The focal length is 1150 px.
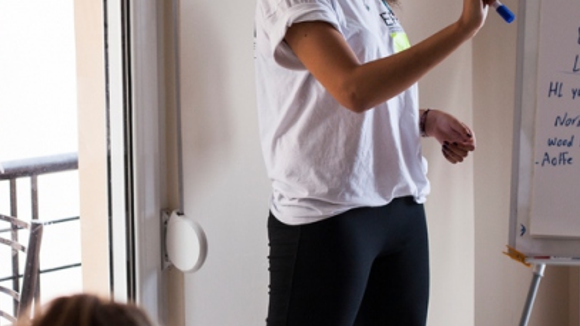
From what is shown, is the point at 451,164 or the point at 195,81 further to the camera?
the point at 451,164

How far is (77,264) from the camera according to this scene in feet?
8.12

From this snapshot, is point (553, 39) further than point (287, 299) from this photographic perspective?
Yes

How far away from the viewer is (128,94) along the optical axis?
2.41 meters

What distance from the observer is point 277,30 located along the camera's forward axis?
2157mm

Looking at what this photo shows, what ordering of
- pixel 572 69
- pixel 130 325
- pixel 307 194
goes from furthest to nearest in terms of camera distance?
pixel 572 69 → pixel 307 194 → pixel 130 325

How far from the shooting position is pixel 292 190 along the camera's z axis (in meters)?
2.25

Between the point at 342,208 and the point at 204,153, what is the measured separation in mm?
396

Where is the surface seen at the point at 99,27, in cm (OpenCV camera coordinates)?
(-41, -29, 243)

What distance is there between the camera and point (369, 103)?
2069mm

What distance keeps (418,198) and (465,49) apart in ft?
2.64

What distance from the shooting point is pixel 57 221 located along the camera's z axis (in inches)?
95.0

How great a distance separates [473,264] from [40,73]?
1410 mm

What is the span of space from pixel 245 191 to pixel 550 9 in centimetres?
81

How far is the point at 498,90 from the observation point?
338cm

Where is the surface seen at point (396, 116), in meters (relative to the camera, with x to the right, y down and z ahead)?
(0.21, -0.09, 2.33)

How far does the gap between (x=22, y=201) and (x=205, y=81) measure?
47 cm

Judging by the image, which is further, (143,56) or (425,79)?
(425,79)

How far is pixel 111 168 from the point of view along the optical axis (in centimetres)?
246

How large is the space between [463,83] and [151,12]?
0.97 m

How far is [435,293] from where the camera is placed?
9.79 ft

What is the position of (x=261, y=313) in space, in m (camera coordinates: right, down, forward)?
(-0.07, 0.34, 2.61)

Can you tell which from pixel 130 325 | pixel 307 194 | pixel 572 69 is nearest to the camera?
pixel 130 325
